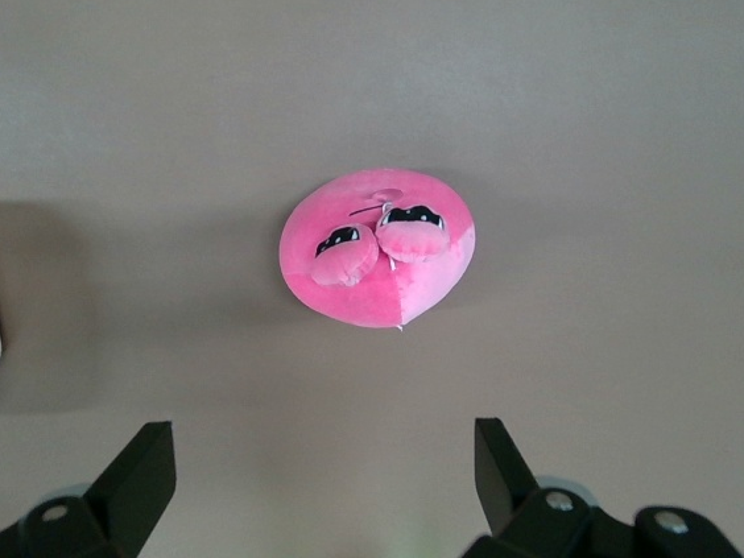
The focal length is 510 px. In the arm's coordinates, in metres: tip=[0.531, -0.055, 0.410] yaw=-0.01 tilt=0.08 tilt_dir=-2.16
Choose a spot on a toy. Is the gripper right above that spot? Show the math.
Toy: at (377, 244)
Where the gripper would land: (355, 264)
Gap right in the picture ≈ 0.018 m
Gap up in the picture ≈ 0.013 m
Picture right, in the arm's axes = (cos(yaw), sin(yaw)) = (cos(-0.01), sin(-0.01)) = (1.000, -0.010)
Picture up, in the arm's axes = (-sin(yaw), cos(yaw)) = (0.010, 1.000)
Move = gap right · picture right + gap up · picture up = 0.018 · (1.000, -0.010) + 0.013 · (0.010, 1.000) = (0.018, 0.013) m
Goal = tip + move = (0.531, -0.055) + (0.018, 0.013) = (0.549, -0.042) m
Length of the move = √(0.018² + 0.013²) = 0.022 m
Lined up (within 0.02 m)? 0.022 ≥ 0.02, so no
